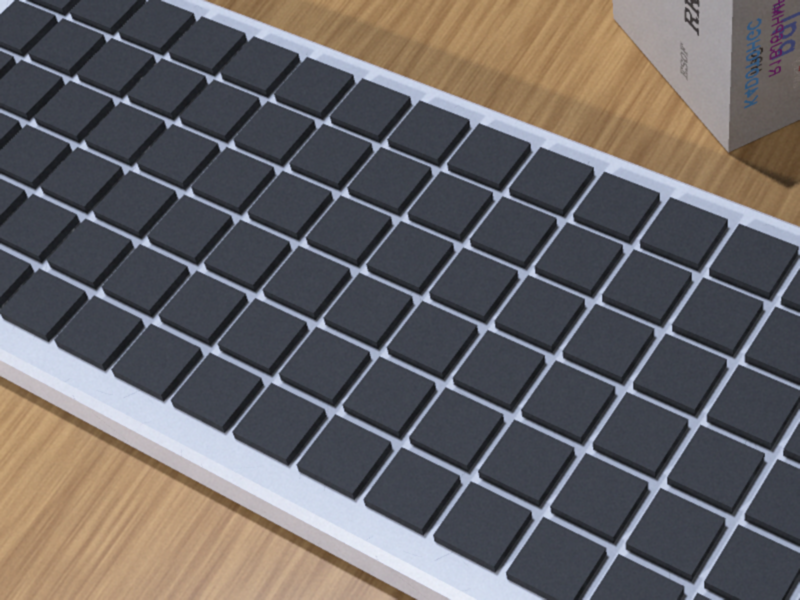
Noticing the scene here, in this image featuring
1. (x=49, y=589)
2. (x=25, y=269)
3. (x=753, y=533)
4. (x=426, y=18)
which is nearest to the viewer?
(x=753, y=533)

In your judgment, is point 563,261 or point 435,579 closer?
point 435,579

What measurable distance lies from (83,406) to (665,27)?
0.184 m

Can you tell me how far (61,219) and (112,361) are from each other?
0.050 meters

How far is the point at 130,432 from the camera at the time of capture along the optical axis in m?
0.414

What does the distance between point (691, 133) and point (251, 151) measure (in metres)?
0.120

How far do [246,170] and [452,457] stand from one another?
109mm

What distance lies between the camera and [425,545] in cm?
38.0

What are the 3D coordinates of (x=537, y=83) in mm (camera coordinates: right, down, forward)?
(39, -61, 481)

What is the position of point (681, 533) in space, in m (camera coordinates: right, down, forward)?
(0.061, 0.051, 0.369)

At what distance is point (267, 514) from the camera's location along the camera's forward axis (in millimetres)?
401

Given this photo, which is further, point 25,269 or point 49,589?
point 25,269

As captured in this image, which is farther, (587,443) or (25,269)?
(25,269)

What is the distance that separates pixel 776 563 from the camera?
362 mm

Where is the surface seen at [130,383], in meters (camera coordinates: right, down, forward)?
(-0.066, 0.021, 0.417)

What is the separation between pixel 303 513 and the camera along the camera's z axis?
39.0cm

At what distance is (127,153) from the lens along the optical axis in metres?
0.462

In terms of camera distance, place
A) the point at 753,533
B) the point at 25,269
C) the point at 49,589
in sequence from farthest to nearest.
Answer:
the point at 25,269
the point at 49,589
the point at 753,533

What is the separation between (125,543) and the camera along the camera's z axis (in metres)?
0.407

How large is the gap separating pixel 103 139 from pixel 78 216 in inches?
1.00

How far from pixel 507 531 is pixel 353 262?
0.089m

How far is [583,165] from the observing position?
1.436ft

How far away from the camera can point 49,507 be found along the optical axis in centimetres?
41.6
